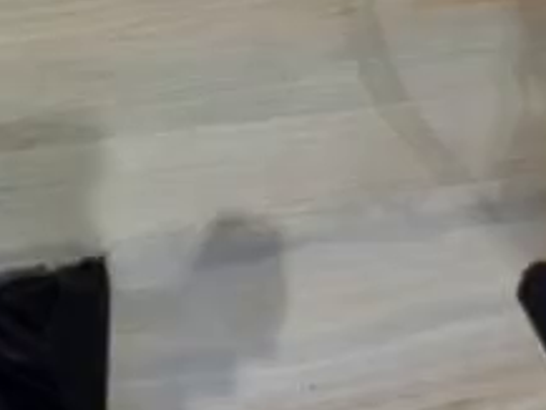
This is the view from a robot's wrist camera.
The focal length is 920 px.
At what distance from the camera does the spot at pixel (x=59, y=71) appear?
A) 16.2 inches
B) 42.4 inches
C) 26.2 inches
A)
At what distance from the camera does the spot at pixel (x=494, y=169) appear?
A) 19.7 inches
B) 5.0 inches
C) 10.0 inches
A)
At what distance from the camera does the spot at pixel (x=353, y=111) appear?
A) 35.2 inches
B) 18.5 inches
B)
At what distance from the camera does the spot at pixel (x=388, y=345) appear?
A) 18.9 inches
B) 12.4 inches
A)
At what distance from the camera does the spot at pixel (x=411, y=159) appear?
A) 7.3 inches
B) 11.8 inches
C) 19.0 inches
C)
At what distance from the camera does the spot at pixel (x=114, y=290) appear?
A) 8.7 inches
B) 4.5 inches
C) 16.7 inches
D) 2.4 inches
C)
